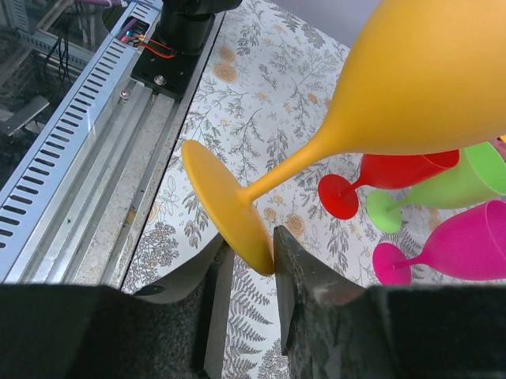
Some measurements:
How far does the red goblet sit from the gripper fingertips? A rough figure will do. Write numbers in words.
two hundred sixty-two millimetres
